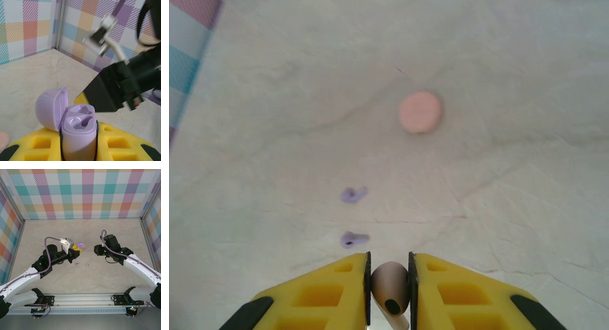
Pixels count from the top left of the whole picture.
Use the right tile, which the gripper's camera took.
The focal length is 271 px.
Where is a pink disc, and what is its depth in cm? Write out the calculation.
Position in the image: (420, 112)
Opposite edges: (398, 112), (442, 112)
Span in the image = 442 - 398 = 44 px
Physical span ≈ 5.0 cm
Depth = focal length × physical span / span in the image = 271 × 5.0 / 44 = 30.8 cm
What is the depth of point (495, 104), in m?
0.283
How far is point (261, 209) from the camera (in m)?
0.400
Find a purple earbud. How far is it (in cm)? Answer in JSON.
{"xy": [354, 195], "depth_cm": 33.3}
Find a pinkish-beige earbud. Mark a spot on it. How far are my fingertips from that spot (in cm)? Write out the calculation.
Where the fingertips would meet: pixel (390, 268), depth ≈ 9.3 cm
Pinkish-beige earbud: pixel (390, 285), depth ≈ 8.2 cm
Ahead = object depth - fingertip depth = 8.2 - 9.3 = -1.1 cm
Right of the fingertips ≈ 0.0 cm
Down from the fingertips ≈ 0.2 cm
Total distance = √(ahead² + right² + down²) = √((-1.1)² + 0.0² + 0.2²) = 1.1 cm
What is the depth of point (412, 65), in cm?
34.3
